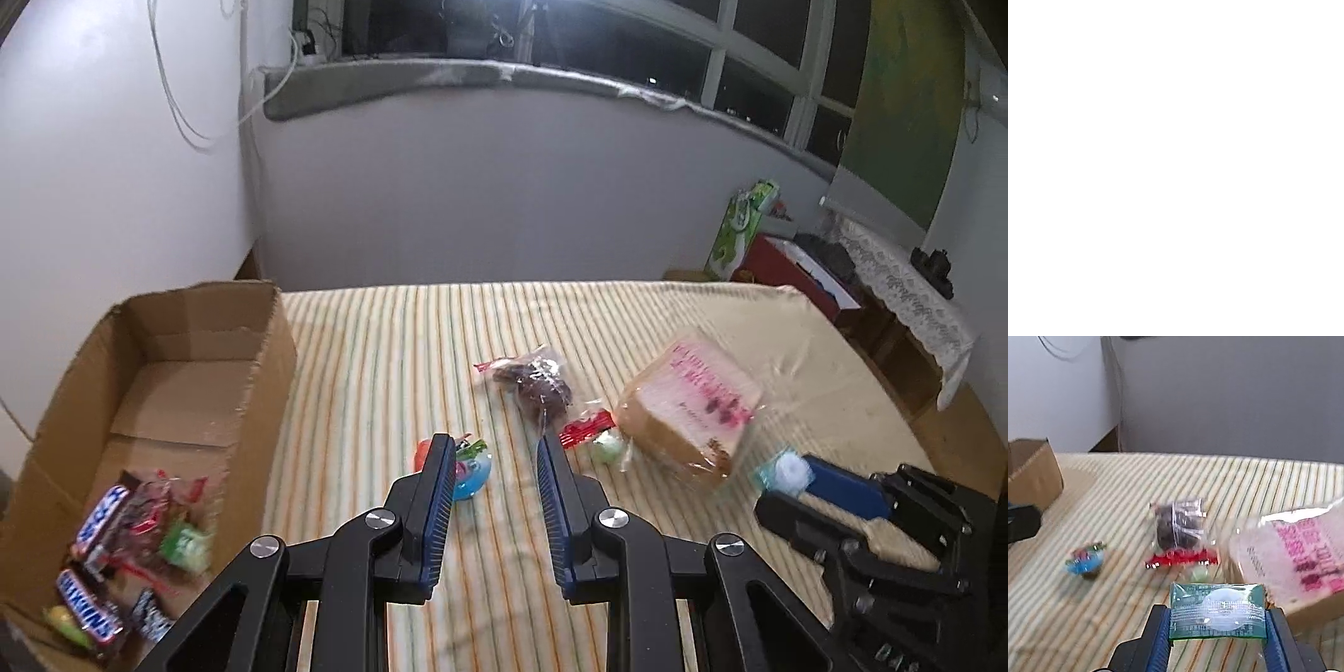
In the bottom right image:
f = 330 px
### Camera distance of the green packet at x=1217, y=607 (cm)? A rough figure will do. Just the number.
11

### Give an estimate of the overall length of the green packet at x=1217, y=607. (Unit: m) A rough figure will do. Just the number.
0.03

